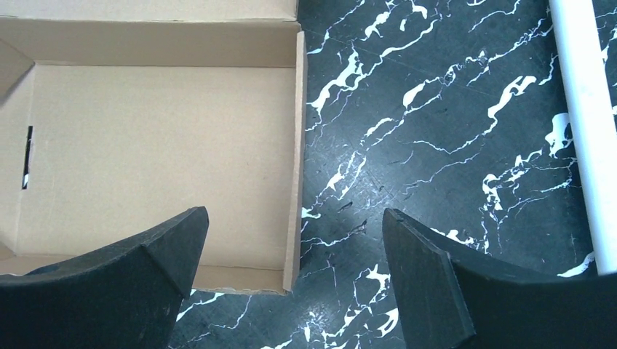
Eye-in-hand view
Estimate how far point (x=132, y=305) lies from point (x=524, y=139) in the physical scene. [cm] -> 30
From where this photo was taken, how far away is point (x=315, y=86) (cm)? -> 28
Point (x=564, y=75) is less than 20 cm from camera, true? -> No.
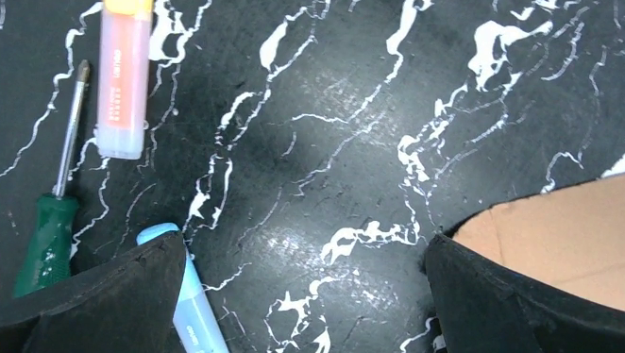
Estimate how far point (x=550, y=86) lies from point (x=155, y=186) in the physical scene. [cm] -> 25
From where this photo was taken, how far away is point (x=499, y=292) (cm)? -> 9
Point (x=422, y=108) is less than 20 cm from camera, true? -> No.
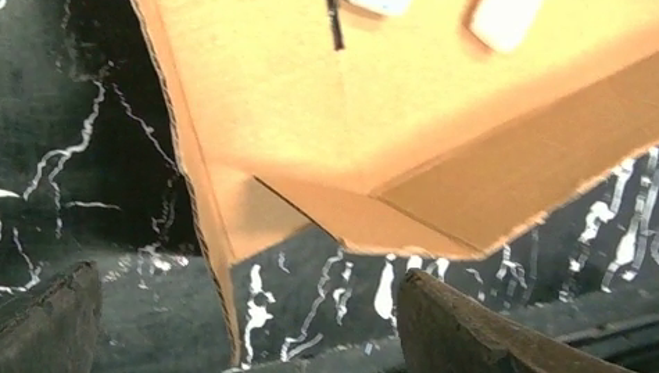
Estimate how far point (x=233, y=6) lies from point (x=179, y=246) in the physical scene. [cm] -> 8
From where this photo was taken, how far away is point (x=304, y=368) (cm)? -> 26
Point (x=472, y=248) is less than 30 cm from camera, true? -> Yes.
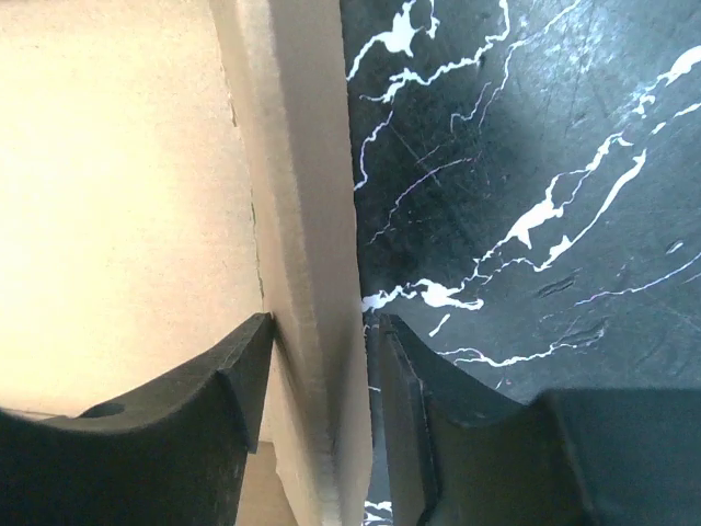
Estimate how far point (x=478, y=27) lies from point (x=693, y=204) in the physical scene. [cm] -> 8
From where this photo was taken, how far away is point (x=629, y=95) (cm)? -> 12
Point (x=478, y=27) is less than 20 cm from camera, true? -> Yes.
